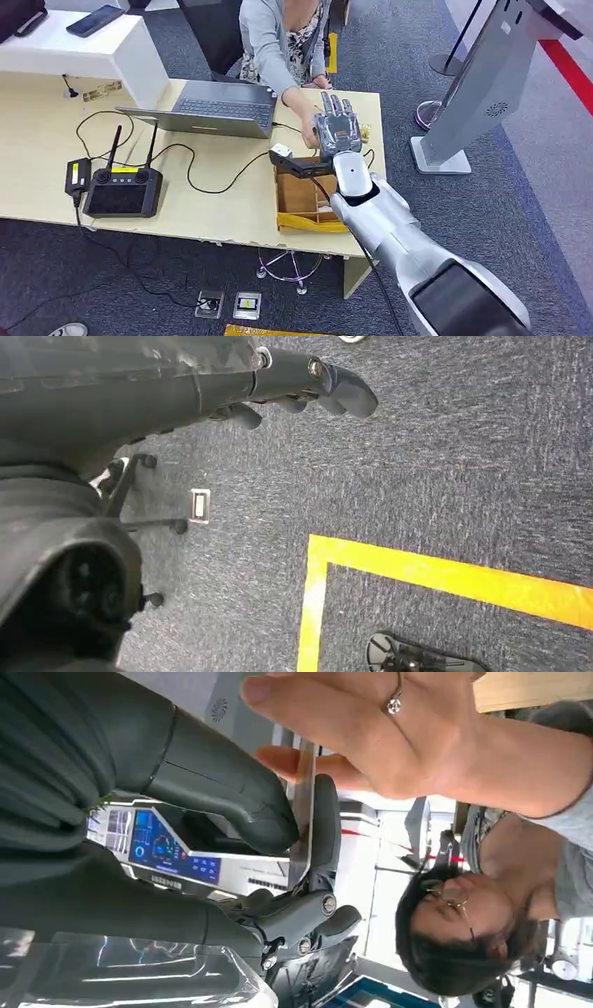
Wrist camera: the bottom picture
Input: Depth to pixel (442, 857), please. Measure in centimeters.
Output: 174.7
